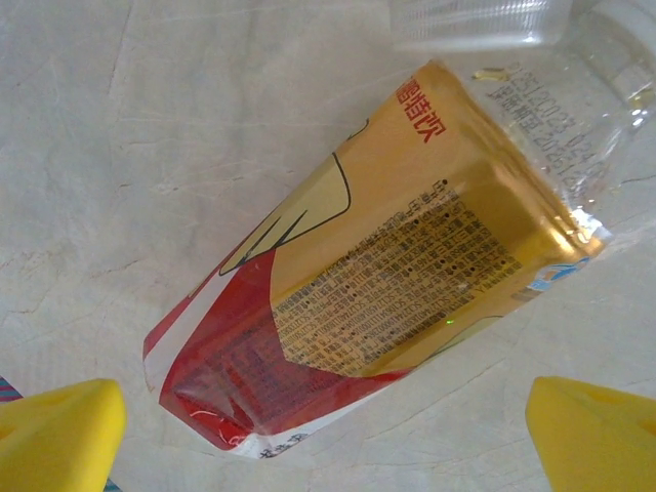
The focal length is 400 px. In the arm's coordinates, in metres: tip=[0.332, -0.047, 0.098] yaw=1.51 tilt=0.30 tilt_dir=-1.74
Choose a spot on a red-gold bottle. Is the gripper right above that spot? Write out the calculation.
Red-gold bottle: at (390, 297)
Spot straight below the gripper: (343, 354)
Error right in the image ~ 0.011 m
Error up in the image ~ 0.020 m
Image right, in the arm's axes = (cos(yaw), sin(yaw)) = (cos(1.51), sin(1.51)) = (0.061, 0.998)
Image up, in the arm's axes = (-sin(yaw), cos(yaw)) = (-0.998, 0.061)
Move = error right * image right + error up * image up = 0.011 * (0.061, 0.998) + 0.020 * (-0.998, 0.061) = (-0.019, 0.012) m
Goal = tip + move = (0.332, -0.047) + (-0.019, 0.012) = (0.313, -0.035) m
Length of the move = sqrt((-0.019)**2 + 0.012**2) = 0.022 m
Lined up (within 0.02 m)? 0.022 >= 0.02, so no
